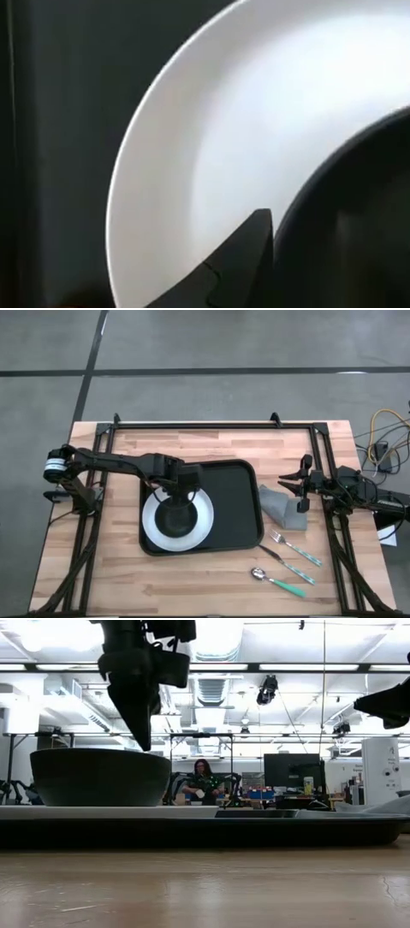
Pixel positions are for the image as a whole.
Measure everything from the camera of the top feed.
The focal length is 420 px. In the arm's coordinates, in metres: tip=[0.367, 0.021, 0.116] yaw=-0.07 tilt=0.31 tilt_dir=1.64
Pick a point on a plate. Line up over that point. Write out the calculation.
Plate: at (237, 101)
Going straight down, the gripper lands at: (299, 200)
Gap right in the picture: about -0.032 m
Gap up in the picture: about 0.044 m
Picture right, in the arm's axes = (cos(yaw), sin(yaw)) = (cos(-0.07), sin(-0.07)) = (0.998, -0.070)
Picture up, in the arm's axes = (-sin(yaw), cos(yaw)) = (0.070, 0.998)
Move = gap right * picture right + gap up * picture up = -0.032 * (0.998, -0.070) + 0.044 * (0.070, 0.998) = (-0.029, 0.046) m
Target = tip + move = (0.367, 0.021) + (-0.029, 0.046) = (0.338, 0.067) m
Length of the move = sqrt((-0.029)^2 + 0.046^2) = 0.054 m
Lined up before moving (within 0.02 m)? 0.054 >= 0.02, so no
